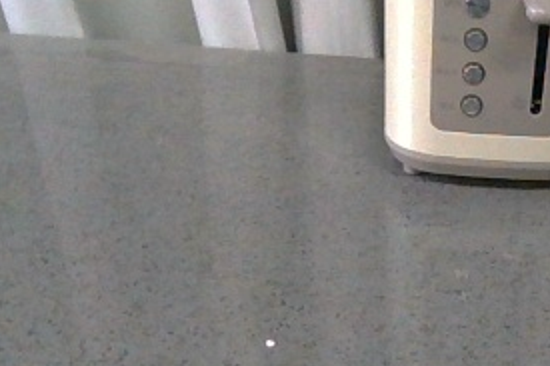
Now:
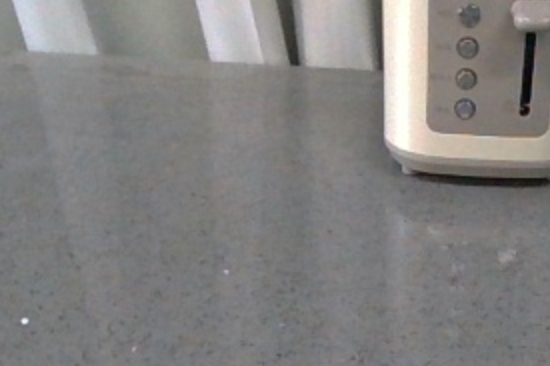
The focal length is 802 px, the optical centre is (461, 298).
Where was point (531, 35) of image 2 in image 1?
[544, 27]
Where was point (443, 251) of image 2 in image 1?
[446, 259]
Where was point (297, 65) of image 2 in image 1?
[293, 52]
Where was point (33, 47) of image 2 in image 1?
[15, 29]
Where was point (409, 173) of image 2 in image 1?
[410, 172]
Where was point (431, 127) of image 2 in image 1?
[434, 124]
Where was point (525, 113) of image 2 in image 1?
[536, 110]
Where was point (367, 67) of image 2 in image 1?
[367, 55]
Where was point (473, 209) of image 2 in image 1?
[478, 212]
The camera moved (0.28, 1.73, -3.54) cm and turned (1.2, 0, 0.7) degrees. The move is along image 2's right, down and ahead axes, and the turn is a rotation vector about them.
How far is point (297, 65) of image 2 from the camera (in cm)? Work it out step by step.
In image 1: (293, 52)
Lens distortion: small
Corrected for the turn = (293, 52) rotated by (-1.2, 0, -0.7) degrees = (291, 72)
Shift in y = 72 - 65 = 7 px, too small to triangulate
Depth ≈ 83.9 cm
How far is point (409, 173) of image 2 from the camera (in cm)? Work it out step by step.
In image 1: (410, 172)
Lens distortion: small
Corrected for the turn = (410, 172) rotated by (-1.2, 0, -0.7) degrees = (409, 190)
Shift in y = 190 - 173 = 17 px
Pixels from centre = 190 - 298 = -108 px
Depth = (focal length × move down - pixels from centre × move ahead) / shift = (802 × 1.73 - (-108) × (-3.54)) / 17 = (1387.46 - 382.32) / 17 = 1005.14 / 17 = 59.1 cm
